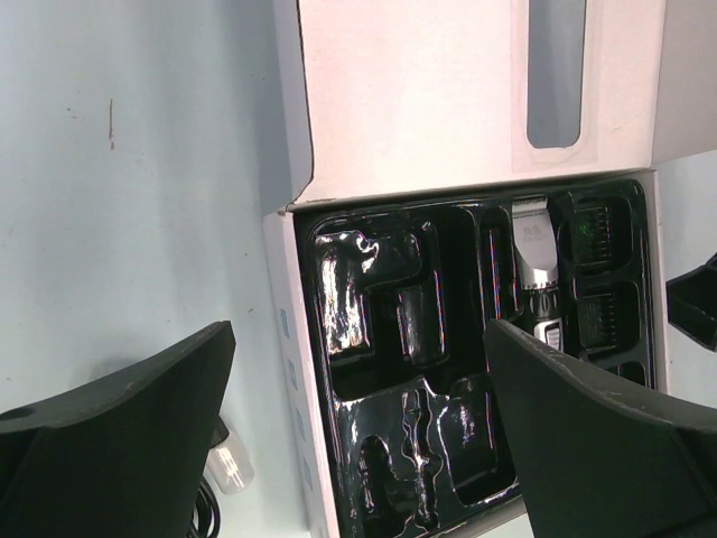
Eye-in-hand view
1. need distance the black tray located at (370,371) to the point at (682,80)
27.3 cm.
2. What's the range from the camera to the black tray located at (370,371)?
25.7 cm.
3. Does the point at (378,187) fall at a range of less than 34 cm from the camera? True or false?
True.
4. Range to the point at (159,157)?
23.5 cm.
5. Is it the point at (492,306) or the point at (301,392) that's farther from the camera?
The point at (492,306).
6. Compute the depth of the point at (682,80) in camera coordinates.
28.0 cm.
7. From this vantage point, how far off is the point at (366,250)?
26.6 cm.
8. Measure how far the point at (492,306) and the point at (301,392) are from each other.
12.7 cm.
